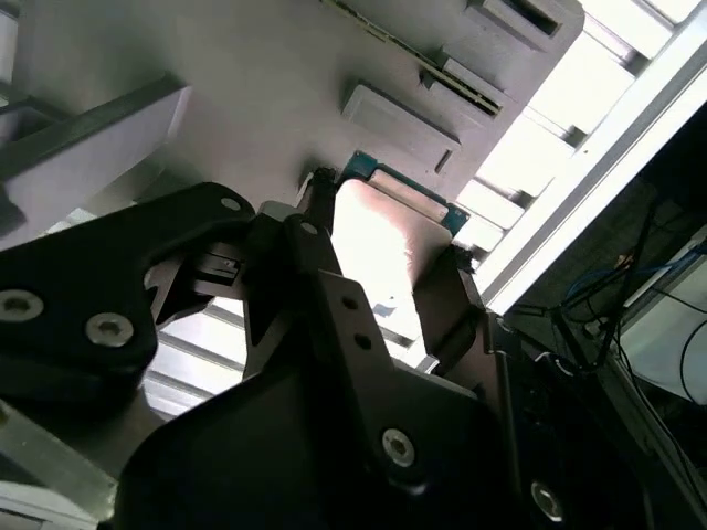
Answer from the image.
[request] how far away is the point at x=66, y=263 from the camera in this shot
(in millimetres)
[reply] 70 mm
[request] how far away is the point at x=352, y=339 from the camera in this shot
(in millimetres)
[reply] 78 mm
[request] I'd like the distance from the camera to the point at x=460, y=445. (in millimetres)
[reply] 74 mm
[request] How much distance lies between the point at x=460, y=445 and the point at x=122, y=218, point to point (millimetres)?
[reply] 76 mm
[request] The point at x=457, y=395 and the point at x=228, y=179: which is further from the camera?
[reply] the point at x=228, y=179
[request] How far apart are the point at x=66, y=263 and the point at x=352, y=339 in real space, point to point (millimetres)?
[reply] 49 mm
